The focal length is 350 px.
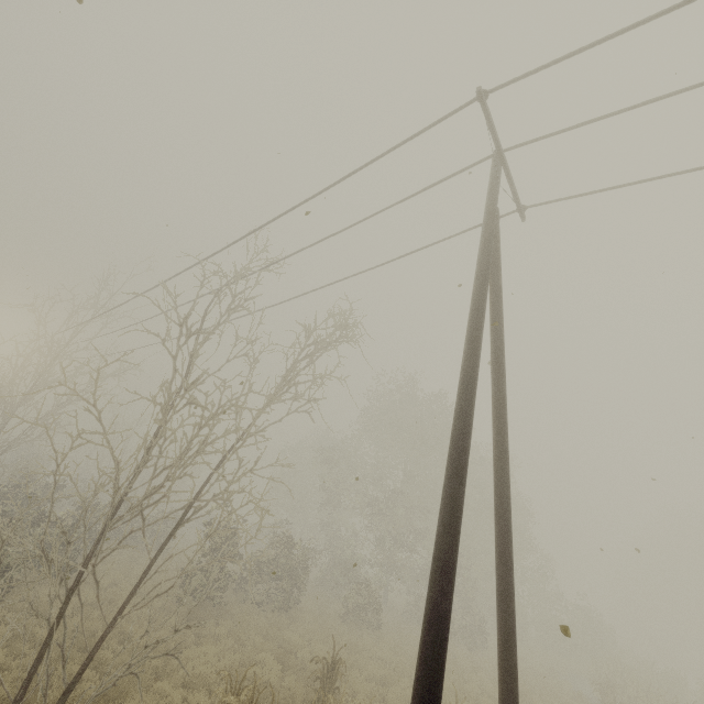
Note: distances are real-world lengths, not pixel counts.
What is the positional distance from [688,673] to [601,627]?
18.8 metres

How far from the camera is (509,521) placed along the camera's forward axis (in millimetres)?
5242

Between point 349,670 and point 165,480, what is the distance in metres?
10.8

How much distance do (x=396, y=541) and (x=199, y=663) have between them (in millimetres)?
15124

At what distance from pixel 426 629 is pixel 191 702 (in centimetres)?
870

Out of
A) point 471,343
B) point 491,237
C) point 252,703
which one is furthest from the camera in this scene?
point 252,703

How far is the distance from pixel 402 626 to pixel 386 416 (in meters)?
14.6

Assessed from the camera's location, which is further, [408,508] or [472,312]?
[408,508]

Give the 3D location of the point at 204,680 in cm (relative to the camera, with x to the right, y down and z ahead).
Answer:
(-406, 900, 965)

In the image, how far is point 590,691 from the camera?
20.8 m

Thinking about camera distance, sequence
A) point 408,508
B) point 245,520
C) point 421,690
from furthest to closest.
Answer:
point 408,508 > point 245,520 > point 421,690

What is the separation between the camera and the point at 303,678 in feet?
36.7

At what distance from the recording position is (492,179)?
22.5 feet

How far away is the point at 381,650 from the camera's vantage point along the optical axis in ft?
51.0

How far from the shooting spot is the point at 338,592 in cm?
2555

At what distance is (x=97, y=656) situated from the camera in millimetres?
8875

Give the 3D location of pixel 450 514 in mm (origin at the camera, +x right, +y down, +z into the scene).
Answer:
(1091, 1798, 3900)

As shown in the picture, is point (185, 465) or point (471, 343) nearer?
point (471, 343)

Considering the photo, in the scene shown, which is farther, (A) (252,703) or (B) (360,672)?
(B) (360,672)

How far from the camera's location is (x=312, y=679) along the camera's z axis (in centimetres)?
1116

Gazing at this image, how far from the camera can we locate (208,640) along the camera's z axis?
11.8 metres
